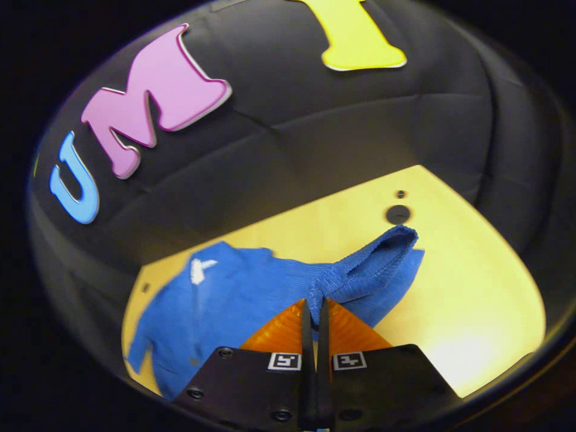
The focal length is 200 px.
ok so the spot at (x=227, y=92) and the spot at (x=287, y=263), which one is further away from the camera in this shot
spot at (x=287, y=263)
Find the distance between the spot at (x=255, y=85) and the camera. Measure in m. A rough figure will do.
0.25
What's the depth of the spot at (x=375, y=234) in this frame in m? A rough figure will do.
0.31
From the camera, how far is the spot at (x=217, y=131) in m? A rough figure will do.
0.31
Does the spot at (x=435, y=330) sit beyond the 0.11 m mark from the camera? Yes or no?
Yes.
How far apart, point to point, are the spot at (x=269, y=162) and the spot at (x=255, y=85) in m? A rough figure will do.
0.18
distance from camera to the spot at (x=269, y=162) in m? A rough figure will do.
0.37
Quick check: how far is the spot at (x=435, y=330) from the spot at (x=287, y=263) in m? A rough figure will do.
0.27
